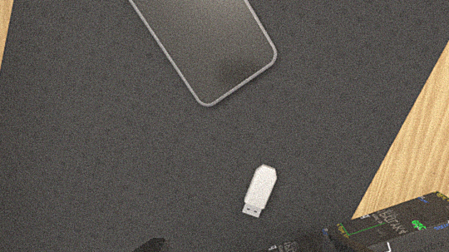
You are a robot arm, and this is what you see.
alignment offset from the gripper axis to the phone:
Left by 28 millimetres / up by 110 millimetres
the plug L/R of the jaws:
Right
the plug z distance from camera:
263 millimetres
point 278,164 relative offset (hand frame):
Right by 31 millimetres / up by 10 millimetres / forward by 124 millimetres
